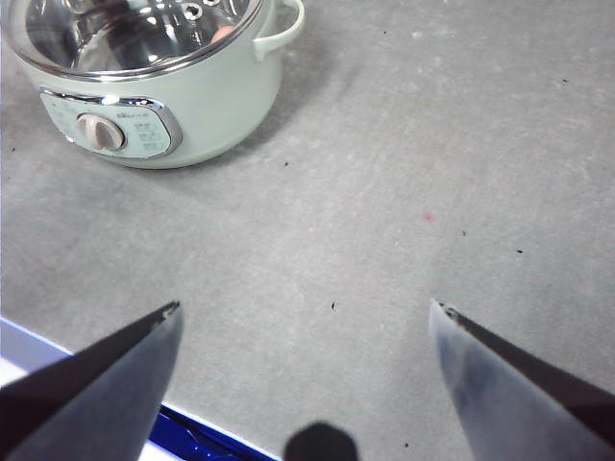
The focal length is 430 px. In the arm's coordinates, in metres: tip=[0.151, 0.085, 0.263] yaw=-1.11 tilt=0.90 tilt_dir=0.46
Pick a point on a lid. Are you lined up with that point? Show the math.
Lid: at (78, 38)
Where the gripper would land if lowered vertically: (311, 428)
Gap right in the image ≈ -0.234 m
Gap up in the image ≈ 0.342 m
Image right, in the arm's axes = (cos(yaw), sin(yaw)) = (cos(-1.11), sin(-1.11)) = (0.445, -0.896)
Image up, in the arm's axes = (-sin(yaw), cos(yaw)) = (0.896, 0.445)
Move = gap right × image right + gap up × image up = -0.234 × (0.445, -0.896) + 0.342 × (0.896, 0.445) = (0.202, 0.362) m
New position = tip + move = (0.151, 0.085) + (0.202, 0.362) = (0.353, 0.447) m
Distance to move = √(0.202² + 0.362²) = 0.415 m
Lined up (within 0.02 m)? 0.415 ≥ 0.02, so no
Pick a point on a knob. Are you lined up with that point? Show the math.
Knob: at (103, 134)
Where the gripper would land if lowered vertically: (311, 428)
Gap right in the image ≈ -0.179 m
Gap up in the image ≈ 0.217 m
Image right, in the arm's axes = (cos(yaw), sin(yaw)) = (cos(-1.11), sin(-1.11)) = (0.445, -0.896)
Image up, in the arm's axes = (-sin(yaw), cos(yaw)) = (0.896, 0.445)
Move = gap right × image right + gap up × image up = -0.179 × (0.445, -0.896) + 0.217 × (0.896, 0.445) = (0.115, 0.257) m
New position = tip + move = (0.151, 0.085) + (0.115, 0.257) = (0.266, 0.342) m
Distance to move = √(0.115² + 0.257²) = 0.282 m
Lined up (within 0.02 m)? 0.282 ≥ 0.02, so no
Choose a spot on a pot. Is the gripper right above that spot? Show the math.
Pot: at (152, 84)
Where the gripper would land if lowered vertically: (311, 428)
Gap right in the image ≈ -0.128 m
Gap up in the image ≈ 0.233 m
Image right, in the arm's axes = (cos(yaw), sin(yaw)) = (cos(-1.11), sin(-1.11)) = (0.445, -0.896)
Image up, in the arm's axes = (-sin(yaw), cos(yaw)) = (0.896, 0.445)
Move = gap right × image right + gap up × image up = -0.128 × (0.445, -0.896) + 0.233 × (0.896, 0.445) = (0.152, 0.218) m
New position = tip + move = (0.151, 0.085) + (0.152, 0.218) = (0.303, 0.303) m
Distance to move = √(0.152² + 0.218²) = 0.266 m
Lined up (within 0.02 m)? 0.266 ≥ 0.02, so no
